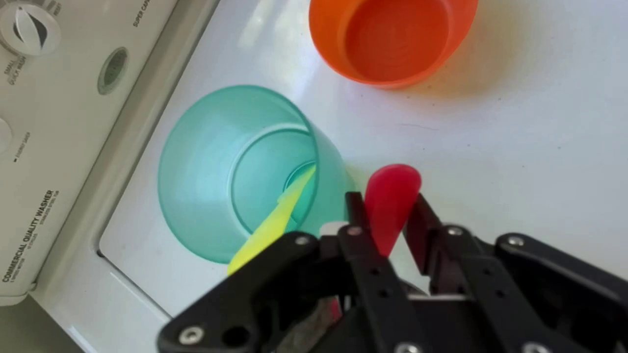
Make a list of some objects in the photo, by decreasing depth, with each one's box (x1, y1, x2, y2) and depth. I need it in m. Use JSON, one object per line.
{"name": "orange plastic bowl", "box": [309, 0, 478, 89], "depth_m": 0.296}
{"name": "white washing machine", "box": [0, 0, 628, 353], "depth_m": 0.255}
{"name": "teal plastic cup", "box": [158, 86, 354, 263], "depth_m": 0.226}
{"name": "yellow plastic utensil", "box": [227, 166, 315, 275], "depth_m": 0.170}

